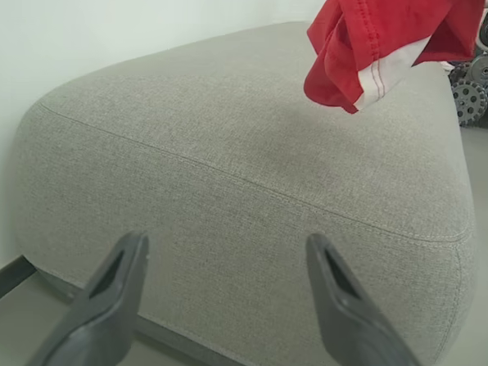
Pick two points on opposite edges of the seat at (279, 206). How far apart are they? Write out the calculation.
True size ~ 51.5 cm
Edges: (20, 121), (474, 270)
Apparent size = sqrt((474 - 20)**2 + (270 - 121)**2) = 478 px
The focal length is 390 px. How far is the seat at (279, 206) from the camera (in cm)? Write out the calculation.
Depth = focal length * true size / apparent size = 390 * 51.5 / 478 = 42.0 cm
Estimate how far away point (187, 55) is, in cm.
59.6
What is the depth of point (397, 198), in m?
0.379
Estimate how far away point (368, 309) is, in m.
0.094
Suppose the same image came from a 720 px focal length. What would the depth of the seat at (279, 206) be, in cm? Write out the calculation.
Depth = focal length * true size / apparent size = 720 * 51.5 / 478 = 77.6 cm
